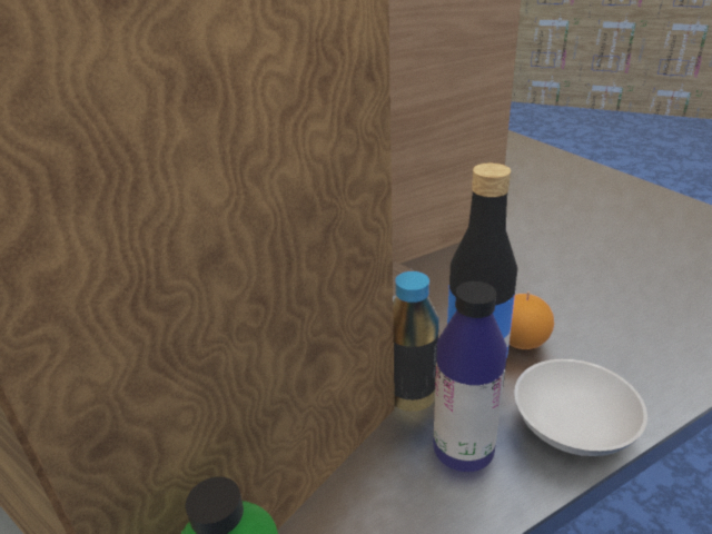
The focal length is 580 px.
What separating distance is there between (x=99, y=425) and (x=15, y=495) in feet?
0.484

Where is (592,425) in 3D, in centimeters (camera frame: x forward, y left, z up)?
(53.2, -21.8, -14.6)

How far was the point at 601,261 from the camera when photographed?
2.540 feet

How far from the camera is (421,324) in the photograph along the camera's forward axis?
51.2 centimetres

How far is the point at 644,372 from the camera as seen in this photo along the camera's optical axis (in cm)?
59.4

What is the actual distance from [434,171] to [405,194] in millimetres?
49

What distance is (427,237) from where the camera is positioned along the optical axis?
0.798 meters

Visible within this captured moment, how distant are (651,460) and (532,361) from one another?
0.469ft

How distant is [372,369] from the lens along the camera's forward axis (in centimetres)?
50.5

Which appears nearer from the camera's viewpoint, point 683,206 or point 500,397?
point 500,397

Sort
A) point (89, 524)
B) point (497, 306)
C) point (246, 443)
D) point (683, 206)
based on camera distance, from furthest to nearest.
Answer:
point (683, 206)
point (497, 306)
point (246, 443)
point (89, 524)

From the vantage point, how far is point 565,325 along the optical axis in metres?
0.664

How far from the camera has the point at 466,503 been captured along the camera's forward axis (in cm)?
47.4

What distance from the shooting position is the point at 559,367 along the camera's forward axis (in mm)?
569

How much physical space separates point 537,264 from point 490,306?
0.383 meters

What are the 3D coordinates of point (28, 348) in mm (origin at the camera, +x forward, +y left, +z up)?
(251, 143, -36)

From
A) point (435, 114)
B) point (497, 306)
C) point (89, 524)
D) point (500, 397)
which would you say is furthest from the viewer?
point (435, 114)

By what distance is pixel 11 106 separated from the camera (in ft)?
0.712

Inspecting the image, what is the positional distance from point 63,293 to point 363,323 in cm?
25.4

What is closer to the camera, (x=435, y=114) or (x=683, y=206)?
(x=435, y=114)

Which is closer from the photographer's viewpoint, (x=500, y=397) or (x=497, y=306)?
(x=500, y=397)

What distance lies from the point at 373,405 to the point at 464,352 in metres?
0.128

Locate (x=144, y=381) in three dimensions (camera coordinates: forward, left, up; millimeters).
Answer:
(308, 113, -61)
